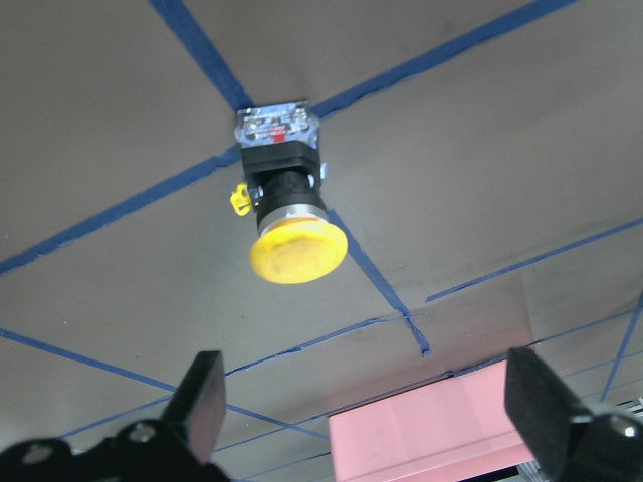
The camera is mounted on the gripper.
What depth would a depth sensor at the camera report for pixel x=419, y=422? -> 601 mm
What's the depth of pixel x=396, y=119 in this frame? -> 231 mm
Which is farther away in this picture, pixel x=221, y=170 or pixel x=304, y=317? -> Pixel x=304, y=317
Report the depth value at pixel x=136, y=273. -> 295 mm
Not the pixel distance, the real one: how far is pixel x=221, y=170 from pixel x=304, y=317? -> 190 mm
Can you estimate how far pixel x=105, y=444 is from pixel x=396, y=119? -> 186 mm
Compare the depth of pixel x=105, y=444 and pixel x=512, y=434. Which is farther? -> Pixel x=512, y=434
Checking: how far is pixel x=512, y=434 from pixel x=419, y=422? -> 112 mm
